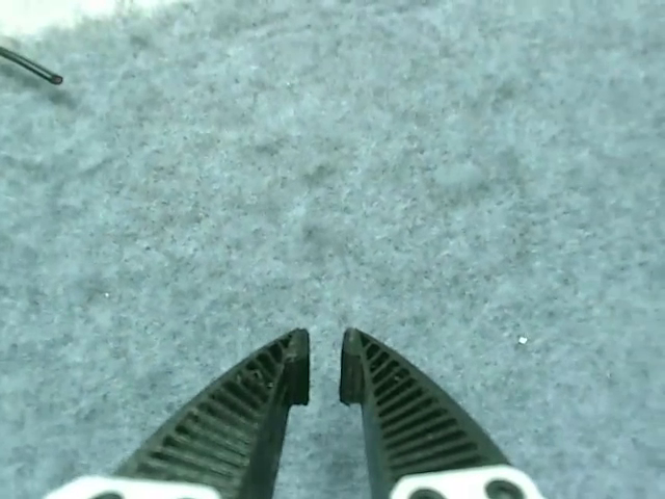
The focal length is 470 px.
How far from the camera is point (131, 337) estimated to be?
5.67 inches

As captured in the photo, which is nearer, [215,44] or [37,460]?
[37,460]

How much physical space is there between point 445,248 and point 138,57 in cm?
12.4

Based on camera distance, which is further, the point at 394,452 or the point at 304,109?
the point at 304,109

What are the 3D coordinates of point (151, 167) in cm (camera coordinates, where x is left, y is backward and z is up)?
(6.3, -15.5, 2.7)

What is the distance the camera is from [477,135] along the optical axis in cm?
15.0

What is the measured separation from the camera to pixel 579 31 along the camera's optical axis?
15.5 cm

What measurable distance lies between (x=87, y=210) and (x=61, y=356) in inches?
1.83

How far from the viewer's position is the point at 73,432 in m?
0.139

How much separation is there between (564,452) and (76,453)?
0.462ft

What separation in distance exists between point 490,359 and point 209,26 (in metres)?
0.145

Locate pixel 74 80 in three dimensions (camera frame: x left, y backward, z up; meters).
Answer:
(0.094, -0.163, 0.059)

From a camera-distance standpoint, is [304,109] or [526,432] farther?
[304,109]

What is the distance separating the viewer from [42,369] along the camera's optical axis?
0.144 metres

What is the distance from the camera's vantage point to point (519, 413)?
0.134m

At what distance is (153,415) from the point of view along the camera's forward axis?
0.139 meters

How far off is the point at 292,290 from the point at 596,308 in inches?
3.56

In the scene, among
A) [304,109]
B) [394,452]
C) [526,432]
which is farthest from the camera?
[304,109]

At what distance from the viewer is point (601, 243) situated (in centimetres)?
14.1

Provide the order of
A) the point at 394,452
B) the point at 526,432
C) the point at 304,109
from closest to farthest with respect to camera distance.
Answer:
the point at 394,452, the point at 526,432, the point at 304,109

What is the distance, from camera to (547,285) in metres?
0.140

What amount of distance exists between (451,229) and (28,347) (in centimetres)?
13.6

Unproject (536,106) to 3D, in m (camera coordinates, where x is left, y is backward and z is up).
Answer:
(-0.062, -0.151, 0.046)
